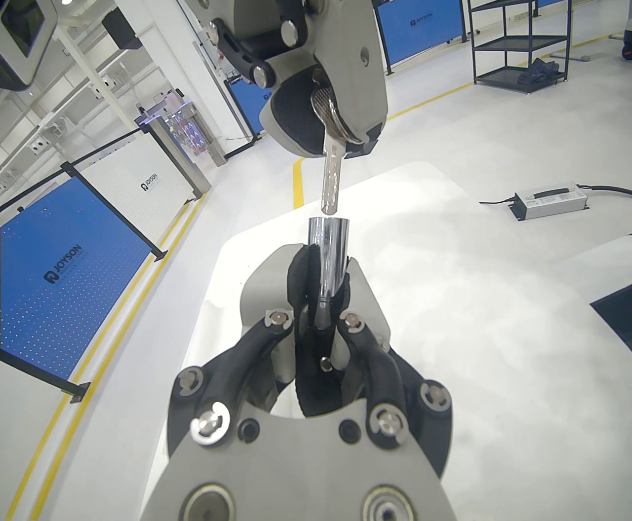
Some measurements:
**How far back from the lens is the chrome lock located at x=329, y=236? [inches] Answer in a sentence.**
The chrome lock located at x=329, y=236 appears at a camera distance of 4.5 in.

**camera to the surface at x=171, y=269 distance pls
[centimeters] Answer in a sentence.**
Along the camera's viewing axis, the surface at x=171, y=269 is 232.7 cm out.

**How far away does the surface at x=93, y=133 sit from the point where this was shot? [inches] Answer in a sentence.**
The estimated depth of the surface at x=93, y=133 from the camera is 172.8 in.

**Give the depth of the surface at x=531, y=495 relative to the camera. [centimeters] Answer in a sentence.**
From where the picture was taken, the surface at x=531, y=495 is about 16.4 cm away.

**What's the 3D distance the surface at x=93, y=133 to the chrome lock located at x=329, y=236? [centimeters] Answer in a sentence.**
Going straight from the surface at x=93, y=133 to the chrome lock located at x=329, y=236 covers 651.8 cm.

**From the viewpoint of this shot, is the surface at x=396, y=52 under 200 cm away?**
No.

